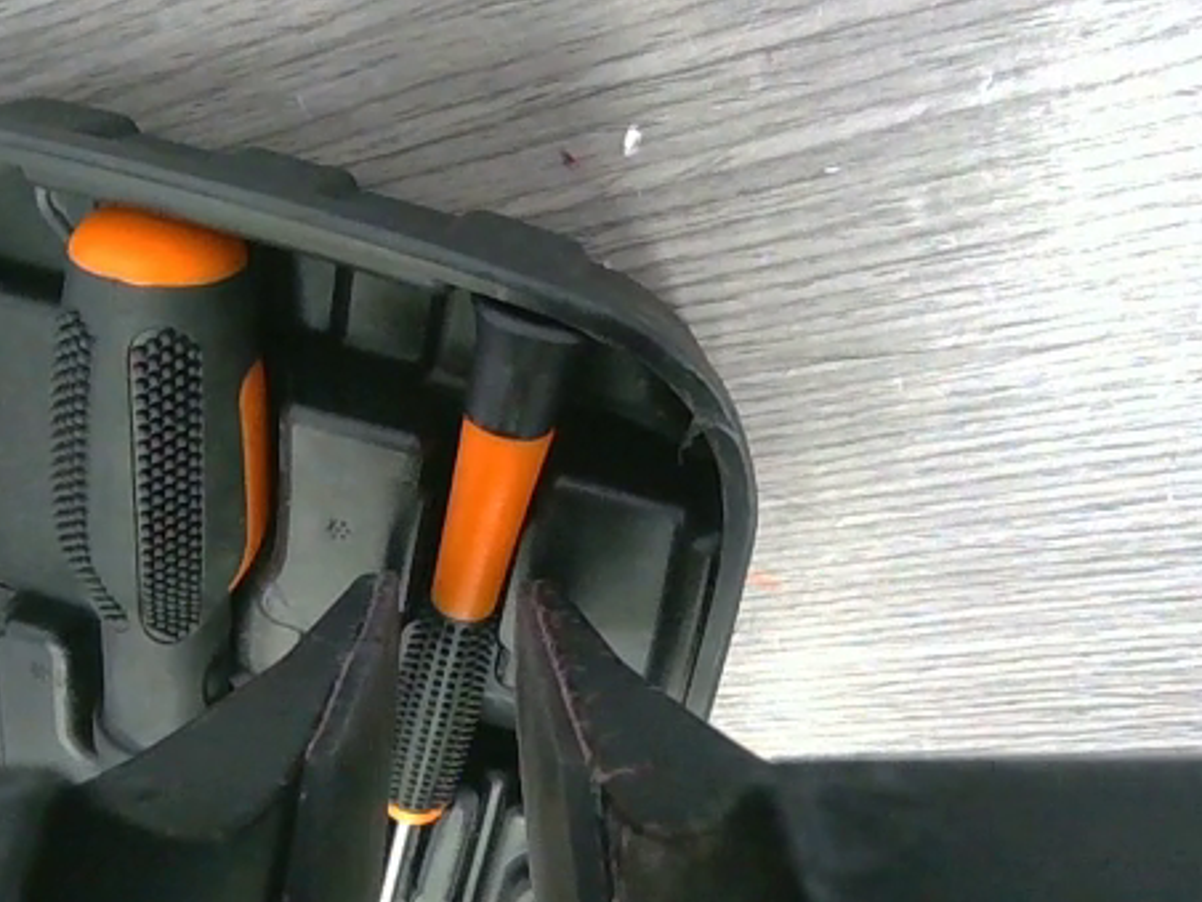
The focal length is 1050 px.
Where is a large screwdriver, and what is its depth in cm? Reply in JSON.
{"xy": [160, 435], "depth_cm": 13.6}
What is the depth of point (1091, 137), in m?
0.126
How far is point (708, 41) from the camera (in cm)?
13.0
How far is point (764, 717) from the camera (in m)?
0.179
